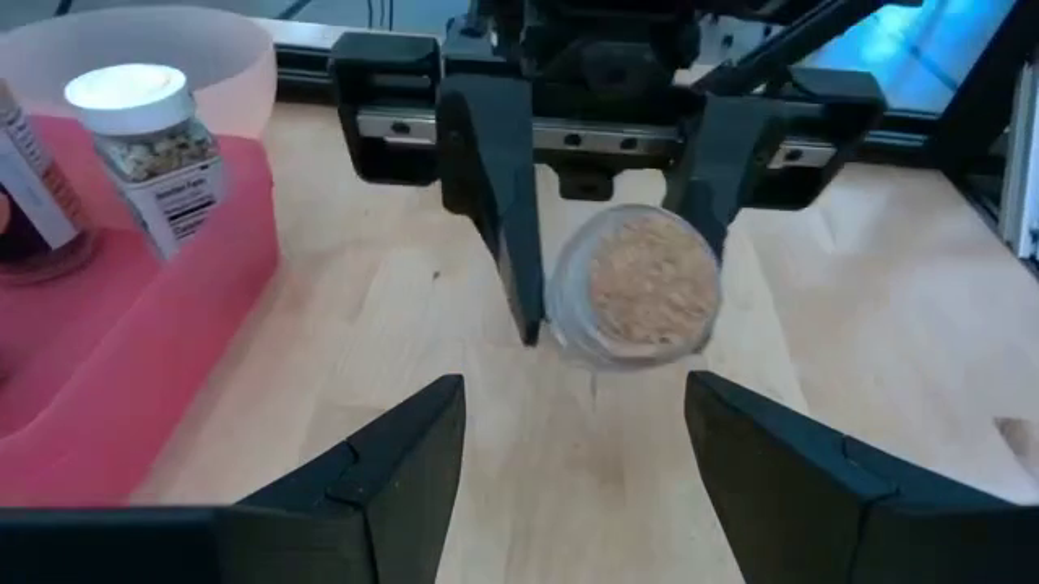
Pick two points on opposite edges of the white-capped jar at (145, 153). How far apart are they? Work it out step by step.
Physical size ≈ 4.4 cm
Edge pixels: (110, 174), (202, 121)
Apparent size = √((202 - 110)² + (174 - 121)²) = 106 px
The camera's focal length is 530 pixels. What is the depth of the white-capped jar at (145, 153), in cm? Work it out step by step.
Distance from the camera = focal length · physical size / apparent size = 530 · 4.4 / 106 = 22.0 cm
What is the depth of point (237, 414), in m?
0.235
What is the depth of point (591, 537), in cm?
20.7
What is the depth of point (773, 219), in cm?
36.9
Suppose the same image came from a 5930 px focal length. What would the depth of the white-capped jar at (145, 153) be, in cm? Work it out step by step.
Distance from the camera = focal length · physical size / apparent size = 5930 · 4.4 / 106 = 246.2 cm
